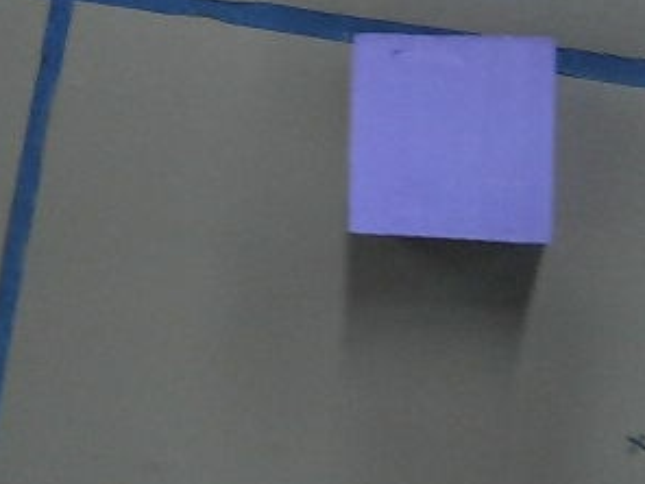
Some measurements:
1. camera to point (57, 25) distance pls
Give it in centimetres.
38.4 cm or so.
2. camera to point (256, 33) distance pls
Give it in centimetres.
36.9 cm or so.
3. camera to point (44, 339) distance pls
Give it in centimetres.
39.0 cm or so.
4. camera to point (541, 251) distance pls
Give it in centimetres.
35.4 cm or so.
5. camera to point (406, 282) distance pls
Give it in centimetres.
36.4 cm or so.
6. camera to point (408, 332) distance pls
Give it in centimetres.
36.4 cm or so.
